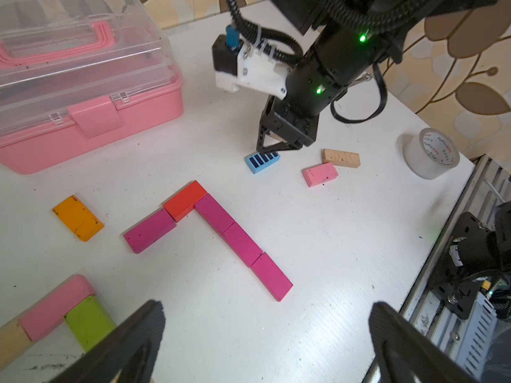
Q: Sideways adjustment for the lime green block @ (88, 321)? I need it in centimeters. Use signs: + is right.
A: -20.0
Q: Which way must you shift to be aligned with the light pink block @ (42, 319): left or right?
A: left
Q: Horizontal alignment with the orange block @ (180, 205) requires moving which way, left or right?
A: left
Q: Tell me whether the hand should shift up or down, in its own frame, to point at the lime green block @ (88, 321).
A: down
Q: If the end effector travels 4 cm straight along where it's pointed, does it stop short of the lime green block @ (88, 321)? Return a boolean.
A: true
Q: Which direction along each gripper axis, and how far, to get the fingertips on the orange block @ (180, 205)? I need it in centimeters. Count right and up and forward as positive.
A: [-12.8, -7.1, 20.7]
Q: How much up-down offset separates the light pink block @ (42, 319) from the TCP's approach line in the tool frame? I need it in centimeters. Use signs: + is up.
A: -13.3
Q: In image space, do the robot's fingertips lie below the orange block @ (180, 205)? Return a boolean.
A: true
